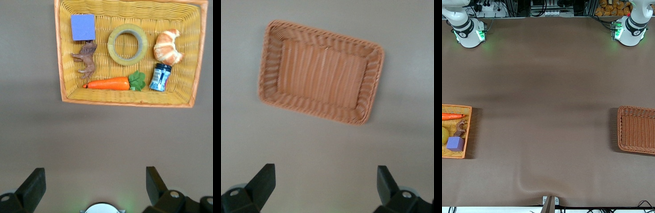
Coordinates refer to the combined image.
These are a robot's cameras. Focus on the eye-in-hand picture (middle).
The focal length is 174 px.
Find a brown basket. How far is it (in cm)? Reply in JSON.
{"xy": [327, 35], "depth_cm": 48.4}
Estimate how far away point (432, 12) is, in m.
0.518
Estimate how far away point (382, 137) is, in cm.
60.1
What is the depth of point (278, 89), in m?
0.573
